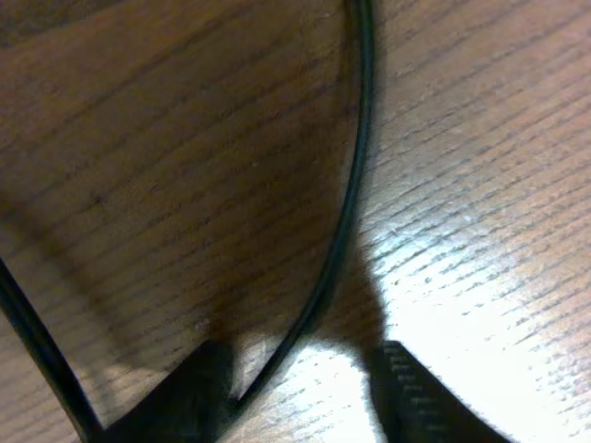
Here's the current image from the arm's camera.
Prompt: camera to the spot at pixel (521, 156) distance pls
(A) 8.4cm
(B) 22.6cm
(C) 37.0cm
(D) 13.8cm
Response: A

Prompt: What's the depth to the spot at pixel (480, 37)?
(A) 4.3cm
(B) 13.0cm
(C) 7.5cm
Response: C

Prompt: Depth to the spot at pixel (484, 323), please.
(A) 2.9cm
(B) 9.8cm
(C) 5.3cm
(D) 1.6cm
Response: B

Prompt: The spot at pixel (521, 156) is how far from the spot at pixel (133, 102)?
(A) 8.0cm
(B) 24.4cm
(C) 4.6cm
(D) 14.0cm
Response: A

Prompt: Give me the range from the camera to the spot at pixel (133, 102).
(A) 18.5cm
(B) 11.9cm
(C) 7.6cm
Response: C

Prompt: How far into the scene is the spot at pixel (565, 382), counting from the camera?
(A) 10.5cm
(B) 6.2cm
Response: A

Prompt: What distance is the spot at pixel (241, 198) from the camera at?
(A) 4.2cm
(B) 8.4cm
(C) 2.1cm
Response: B

